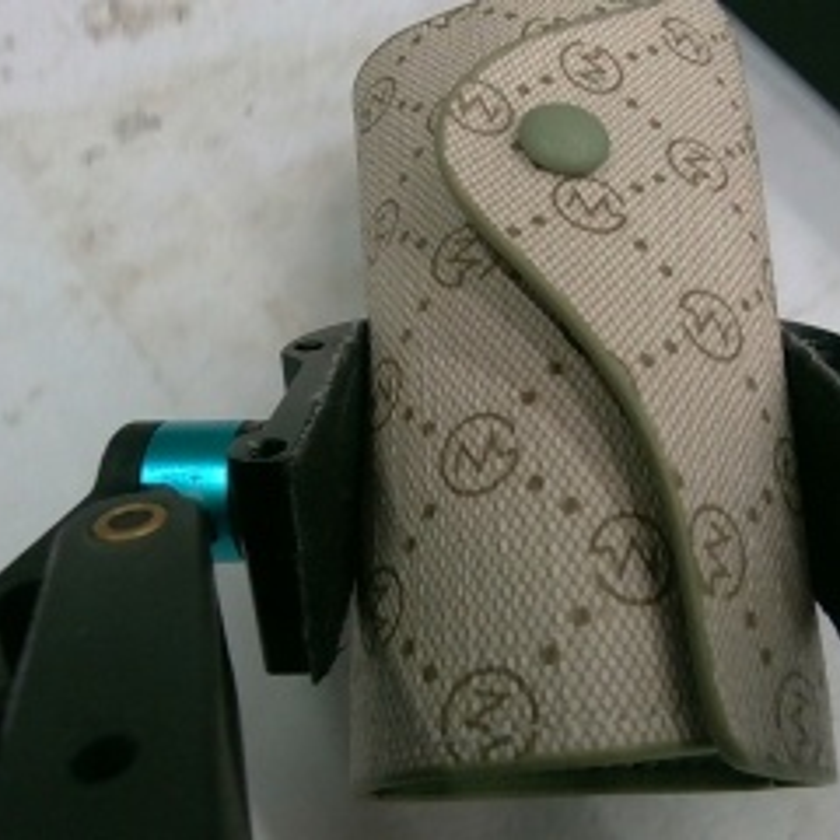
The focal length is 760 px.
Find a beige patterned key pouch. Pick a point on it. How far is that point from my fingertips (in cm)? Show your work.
Where the fingertips would meet: pixel (563, 463), depth ≈ 11.2 cm
Beige patterned key pouch: pixel (589, 656), depth ≈ 8.0 cm
Ahead = object depth − fingertip depth = 8.0 − 11.2 = -3.2 cm
Right of the fingertips ≈ 0.0 cm
Down from the fingertips ≈ 1.8 cm
Total distance = √(ahead² + right² + down²) = √((-3.2)² + 0.0² + 1.8²) = 3.7 cm
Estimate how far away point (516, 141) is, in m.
0.088
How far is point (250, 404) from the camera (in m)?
0.120
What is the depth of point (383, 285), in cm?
9.3
